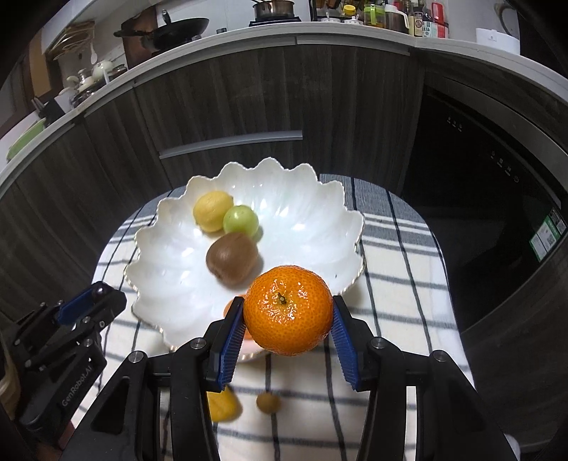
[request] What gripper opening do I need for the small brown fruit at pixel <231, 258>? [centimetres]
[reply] 5.8cm.
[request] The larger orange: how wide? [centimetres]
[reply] 4.3cm.
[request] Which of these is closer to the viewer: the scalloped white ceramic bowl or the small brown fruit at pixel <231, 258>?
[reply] The small brown fruit.
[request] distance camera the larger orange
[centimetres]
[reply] 9.5cm.
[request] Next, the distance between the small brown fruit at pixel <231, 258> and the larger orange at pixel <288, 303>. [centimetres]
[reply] 14.6cm.
